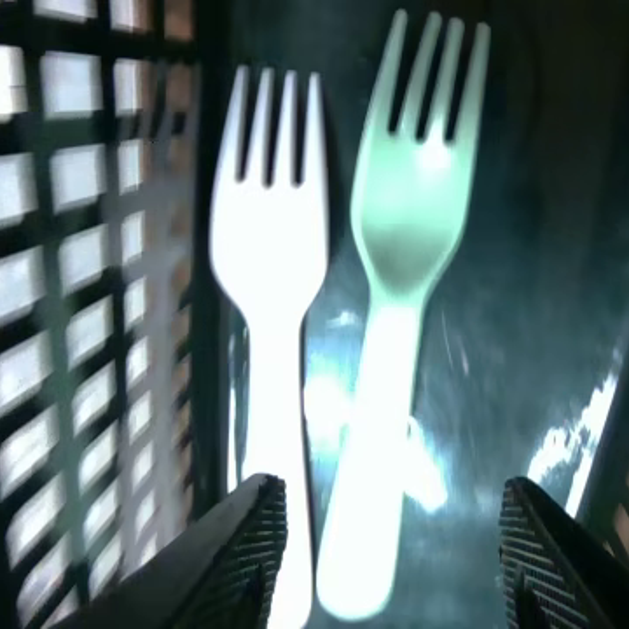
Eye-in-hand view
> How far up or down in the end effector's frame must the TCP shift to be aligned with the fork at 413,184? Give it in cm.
up: 4.5 cm
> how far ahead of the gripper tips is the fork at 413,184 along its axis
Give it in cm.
5.1 cm
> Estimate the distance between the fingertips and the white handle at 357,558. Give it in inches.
3.0 in
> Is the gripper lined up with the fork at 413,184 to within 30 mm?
no
